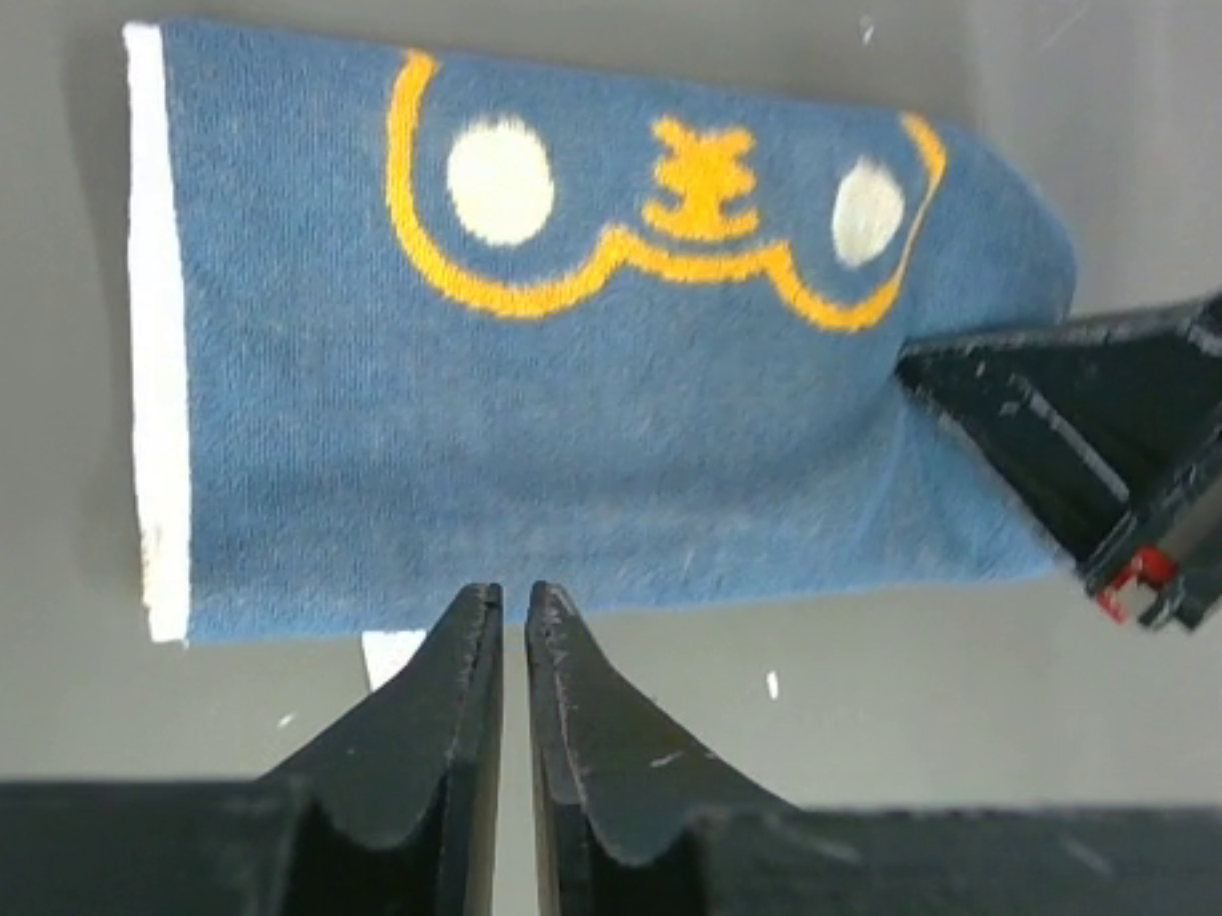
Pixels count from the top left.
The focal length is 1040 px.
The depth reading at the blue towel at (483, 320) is 23.7 cm.
